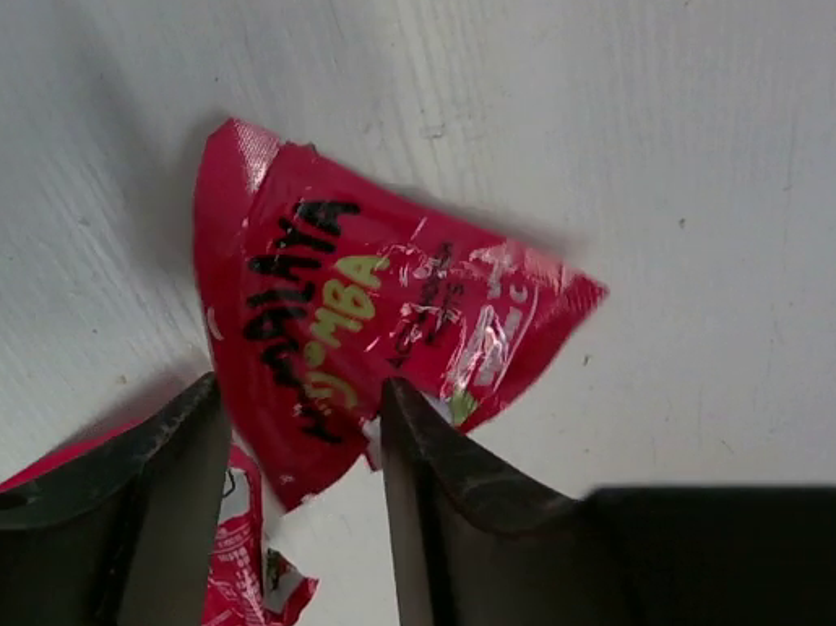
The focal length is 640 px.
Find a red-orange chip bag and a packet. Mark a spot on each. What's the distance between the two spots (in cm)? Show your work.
Red-orange chip bag: pixel (340, 286), depth ≈ 15.2 cm
Packet: pixel (257, 597), depth ≈ 19.2 cm
Gap in the image plane ≈ 9.6 cm
Depth gap = 19.2 - 15.2 = 4.0 cm
Total distance = sqrt(gap in the image plane^2 + depth gap^2) = sqrt(9.6^2 + 4.0^2) = 10.4 cm
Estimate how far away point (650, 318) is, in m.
0.19
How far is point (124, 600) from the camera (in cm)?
7.8
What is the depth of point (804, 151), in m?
0.16
